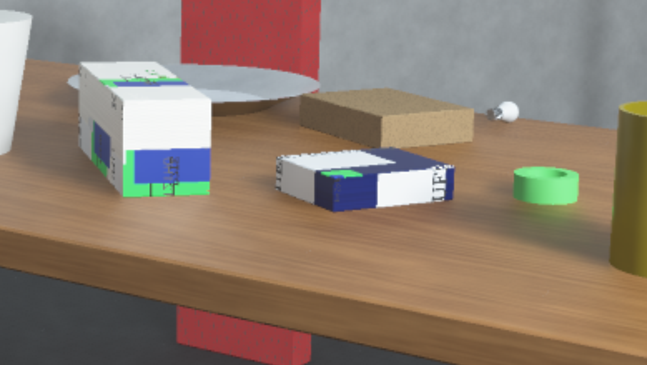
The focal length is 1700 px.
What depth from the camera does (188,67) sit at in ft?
5.950

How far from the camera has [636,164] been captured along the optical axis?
1.085 metres

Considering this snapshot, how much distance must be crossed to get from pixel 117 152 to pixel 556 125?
51.6cm

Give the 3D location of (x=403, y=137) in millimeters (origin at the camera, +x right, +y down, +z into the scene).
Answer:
(70, -39, 1497)

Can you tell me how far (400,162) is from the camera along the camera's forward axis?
4.263 ft

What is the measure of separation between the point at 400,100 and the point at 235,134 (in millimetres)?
154

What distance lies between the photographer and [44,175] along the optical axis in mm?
1340

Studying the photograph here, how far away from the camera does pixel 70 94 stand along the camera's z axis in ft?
5.726

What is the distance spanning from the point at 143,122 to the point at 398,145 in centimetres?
30.7

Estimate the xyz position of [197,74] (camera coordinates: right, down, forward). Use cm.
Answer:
(-13.4, -11.5, 180.3)

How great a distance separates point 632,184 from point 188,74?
797 mm

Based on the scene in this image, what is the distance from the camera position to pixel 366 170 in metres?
1.264

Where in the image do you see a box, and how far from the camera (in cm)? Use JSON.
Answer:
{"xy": [386, 117], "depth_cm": 148.4}

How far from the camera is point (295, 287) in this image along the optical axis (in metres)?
1.046

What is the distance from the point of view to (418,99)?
5.179 ft
